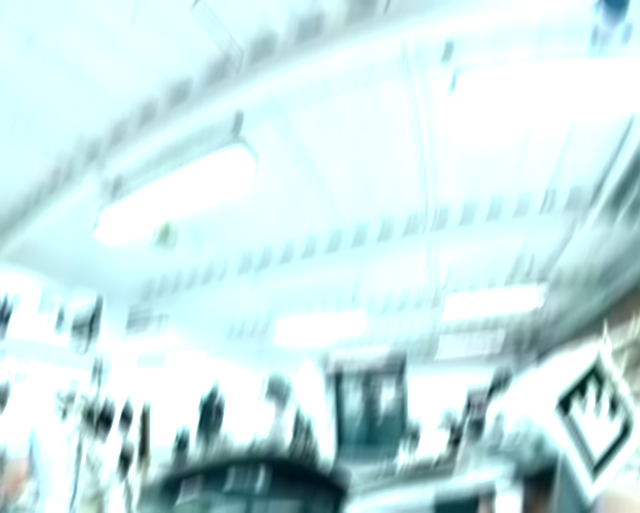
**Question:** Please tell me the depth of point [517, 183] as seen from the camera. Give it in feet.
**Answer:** Around 8.7 ft.

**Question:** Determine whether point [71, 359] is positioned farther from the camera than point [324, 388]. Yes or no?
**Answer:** No

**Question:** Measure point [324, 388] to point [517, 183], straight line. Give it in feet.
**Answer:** That's roughly 12.0 ft.

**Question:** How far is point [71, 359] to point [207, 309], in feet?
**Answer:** I get 6.6 ft.

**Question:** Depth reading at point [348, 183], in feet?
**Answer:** That's 8.5 ft.

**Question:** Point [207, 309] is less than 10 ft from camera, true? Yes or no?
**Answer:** No

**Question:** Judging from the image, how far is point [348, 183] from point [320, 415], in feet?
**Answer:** approx 11.2 ft

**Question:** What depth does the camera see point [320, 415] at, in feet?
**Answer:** It's 14.8 ft away.

